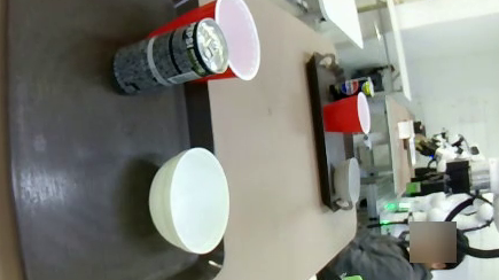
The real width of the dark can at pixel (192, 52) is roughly 49 millimeters.
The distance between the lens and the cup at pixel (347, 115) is 995 millimeters.
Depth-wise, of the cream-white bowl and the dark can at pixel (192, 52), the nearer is the dark can.
